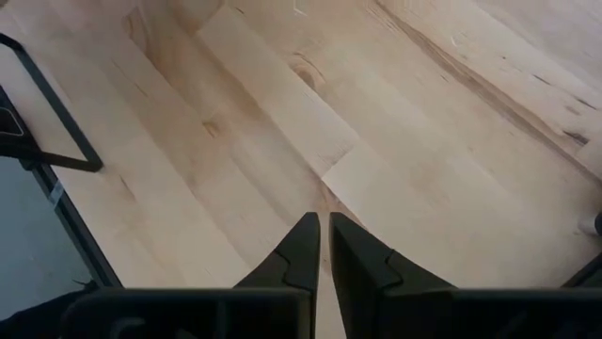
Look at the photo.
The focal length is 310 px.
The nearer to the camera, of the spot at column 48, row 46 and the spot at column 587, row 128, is the spot at column 587, row 128.
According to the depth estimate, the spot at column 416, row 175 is 23.0 centimeters from the camera.
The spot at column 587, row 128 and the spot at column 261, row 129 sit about 24.0 centimeters from each other.
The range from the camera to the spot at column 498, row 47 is 23.2 centimeters.
